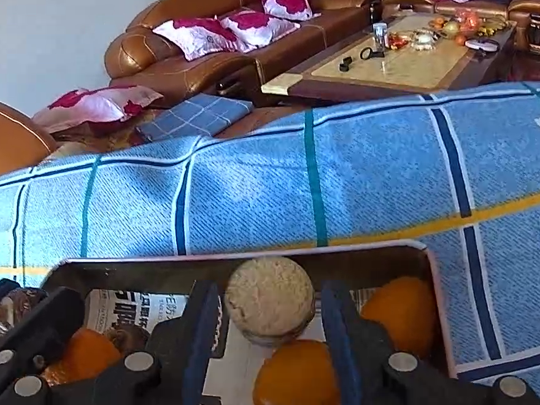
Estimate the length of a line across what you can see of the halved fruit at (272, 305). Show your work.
Actual span: about 3.4 cm
Edges: (257, 258), (284, 340)
Span in pixels = sqrt((284 - 257)^2 + (340 - 258)^2) = 86 px
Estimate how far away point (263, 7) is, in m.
2.607
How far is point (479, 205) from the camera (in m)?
0.173
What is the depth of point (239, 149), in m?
0.226
